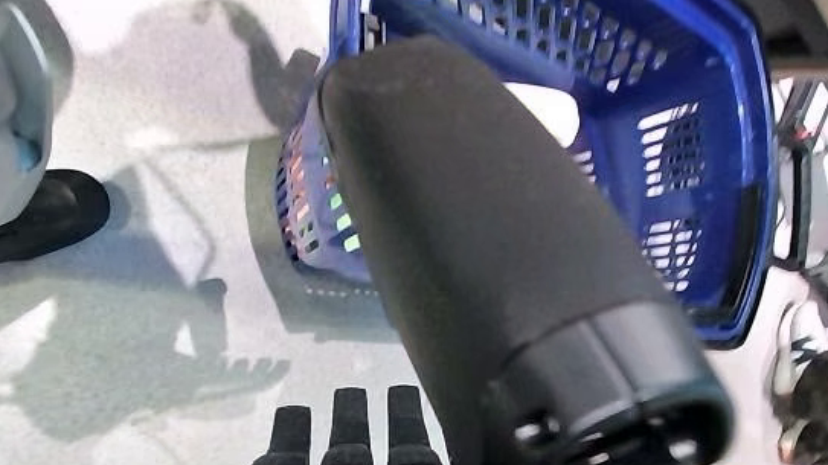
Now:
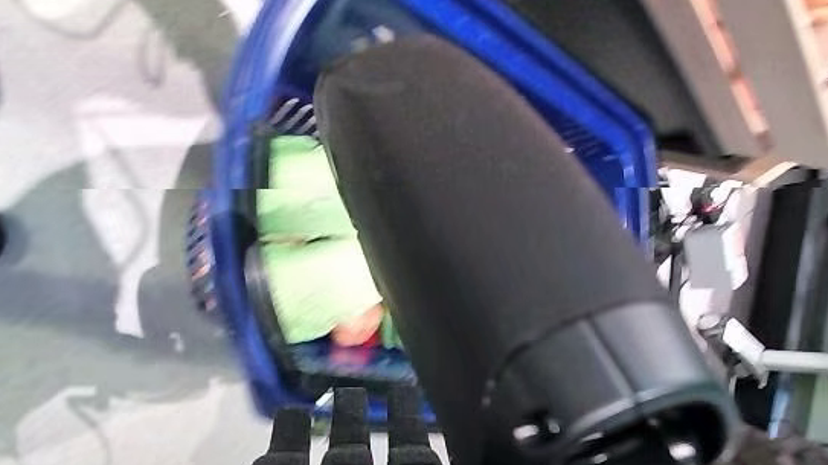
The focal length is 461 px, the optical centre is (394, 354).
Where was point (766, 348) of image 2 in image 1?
out of view
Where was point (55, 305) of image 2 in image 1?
[160, 268]
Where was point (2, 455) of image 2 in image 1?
[124, 414]
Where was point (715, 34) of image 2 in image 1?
out of view
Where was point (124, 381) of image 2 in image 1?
[226, 341]
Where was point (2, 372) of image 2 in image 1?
[118, 335]
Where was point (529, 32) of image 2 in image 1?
out of view
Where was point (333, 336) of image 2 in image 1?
hidden
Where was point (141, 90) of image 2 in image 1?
[220, 50]
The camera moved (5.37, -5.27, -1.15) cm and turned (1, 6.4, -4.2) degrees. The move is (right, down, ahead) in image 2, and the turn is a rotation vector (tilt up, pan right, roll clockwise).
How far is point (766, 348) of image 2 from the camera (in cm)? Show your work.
Match in image 1: out of view, so can't triangulate
Estimated depth ≈ 142.2 cm
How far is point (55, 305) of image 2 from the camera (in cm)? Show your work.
Match in image 1: (160, 268)
Lens distortion: small
Corrected for the turn = (160, 268) rotated by (-1, -6.4, 4.2) degrees = (99, 251)
Parallax in y = 251 - 305 = -54 px
Pixels from centre = 251 - 354 = -103 px
Depth = (focal length * move down - pixels from centre * move ahead) / parallax = (461 * (-5.27) - (-103) * (-1.15)) / (-54) = (-2429.47 - 118.45) / (-54) = -2547.92 / (-54) = 47.2 cm
